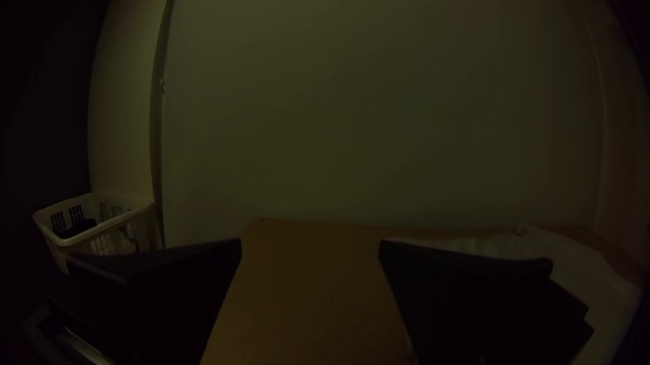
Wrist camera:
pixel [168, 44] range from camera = 53.6 centimeters
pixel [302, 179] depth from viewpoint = 57.3 centimeters
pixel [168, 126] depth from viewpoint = 59.1 centimeters
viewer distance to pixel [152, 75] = 55.9 centimeters
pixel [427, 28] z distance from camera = 44.2 centimeters
